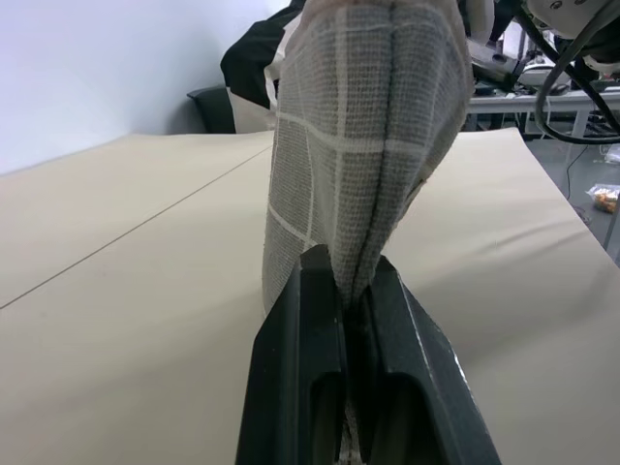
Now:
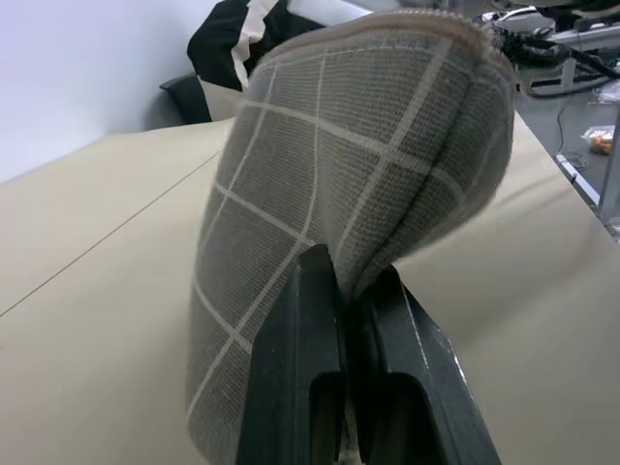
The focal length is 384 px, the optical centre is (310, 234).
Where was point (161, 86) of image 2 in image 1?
[188, 94]
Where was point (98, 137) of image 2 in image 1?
[121, 134]
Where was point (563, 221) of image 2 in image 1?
[570, 264]
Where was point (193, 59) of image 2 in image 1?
[225, 72]
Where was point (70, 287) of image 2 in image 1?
[89, 271]
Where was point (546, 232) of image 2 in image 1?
[554, 272]
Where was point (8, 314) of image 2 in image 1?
[27, 290]
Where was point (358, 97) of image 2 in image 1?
moved
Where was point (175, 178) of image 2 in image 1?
[197, 182]
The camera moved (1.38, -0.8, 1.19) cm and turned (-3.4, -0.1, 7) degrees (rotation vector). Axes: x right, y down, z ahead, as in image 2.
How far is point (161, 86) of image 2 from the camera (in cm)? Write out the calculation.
In image 1: (188, 94)
Lens distortion: small
Corrected for the turn = (188, 94) rotated by (3.4, 0.1, -7) degrees = (168, 84)
Shift in x = 168 - 161 = 7 px, too small to triangulate
Depth by eye ≈ 91.3 cm
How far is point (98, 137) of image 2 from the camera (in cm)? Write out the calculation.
In image 1: (121, 134)
Lens distortion: small
Corrected for the turn = (121, 134) rotated by (3.4, 0.1, -7) degrees = (107, 134)
Shift in x = 107 - 98 = 9 px, too small to triangulate
Depth by eye ≈ 78.3 cm
